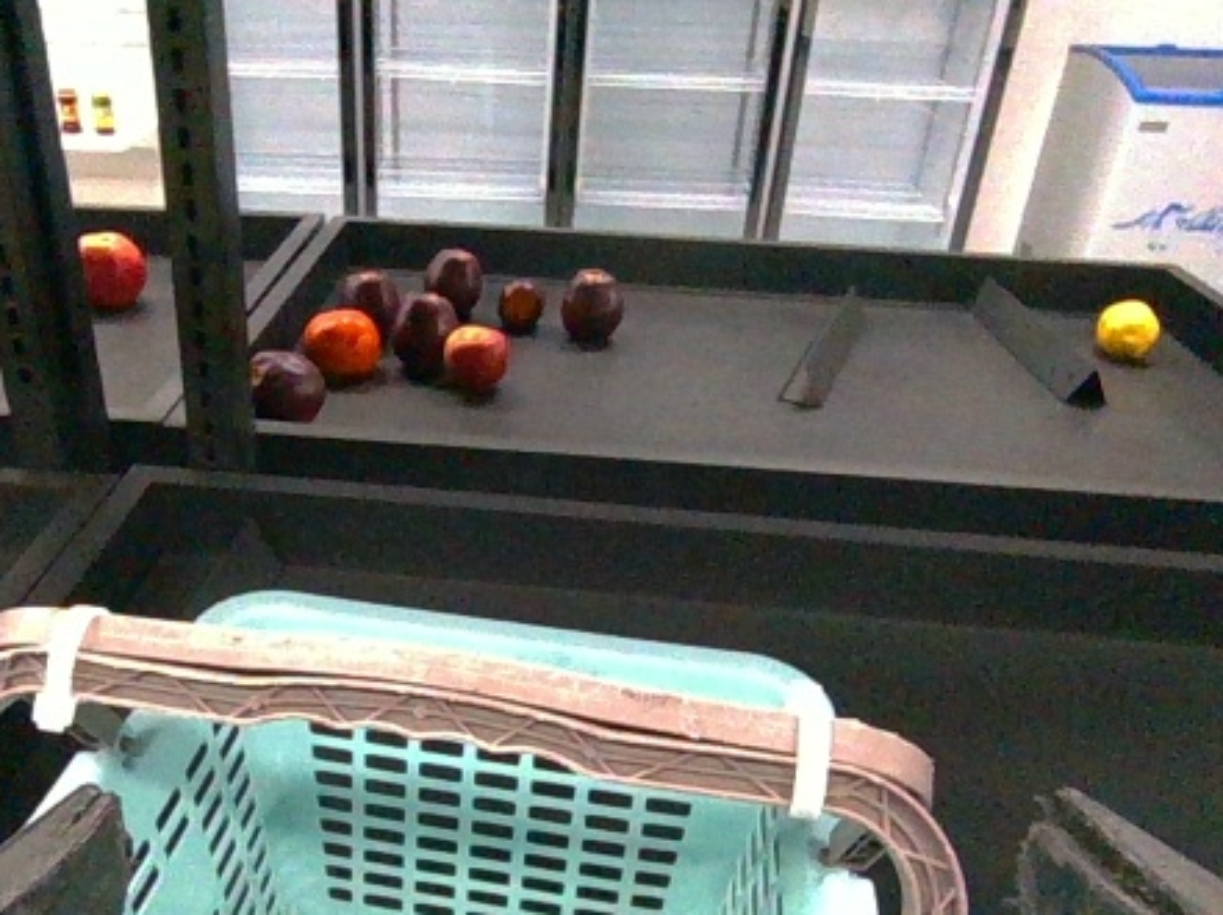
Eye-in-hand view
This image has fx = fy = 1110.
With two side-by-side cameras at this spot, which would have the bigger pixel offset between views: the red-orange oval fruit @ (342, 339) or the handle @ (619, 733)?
The handle.

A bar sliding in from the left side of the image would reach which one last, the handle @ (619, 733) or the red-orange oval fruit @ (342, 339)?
The handle.

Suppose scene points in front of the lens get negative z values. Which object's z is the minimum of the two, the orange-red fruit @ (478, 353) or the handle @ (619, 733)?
The orange-red fruit.

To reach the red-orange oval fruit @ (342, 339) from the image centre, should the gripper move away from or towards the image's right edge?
Away from.

